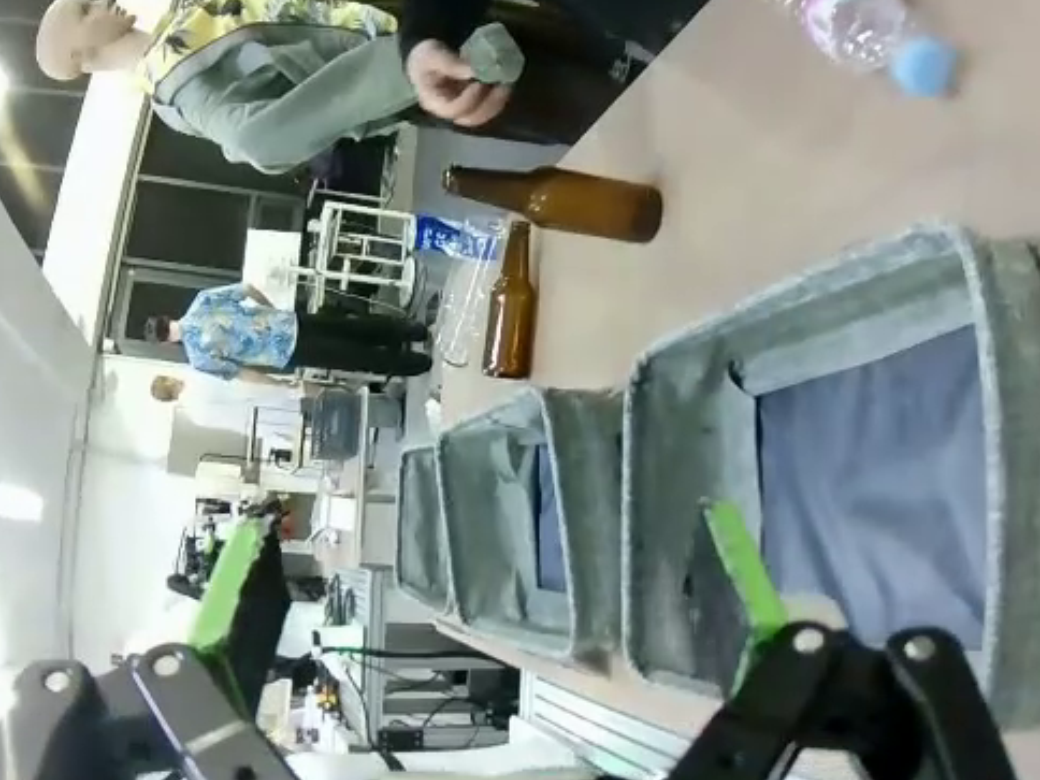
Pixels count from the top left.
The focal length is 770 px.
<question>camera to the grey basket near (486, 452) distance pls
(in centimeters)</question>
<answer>83.0</answer>
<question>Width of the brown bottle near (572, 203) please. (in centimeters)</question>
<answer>5.2</answer>
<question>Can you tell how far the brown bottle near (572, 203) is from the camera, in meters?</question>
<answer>0.644</answer>
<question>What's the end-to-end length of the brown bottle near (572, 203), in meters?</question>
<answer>0.194</answer>
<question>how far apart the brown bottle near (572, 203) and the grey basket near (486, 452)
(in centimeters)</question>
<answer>31.5</answer>
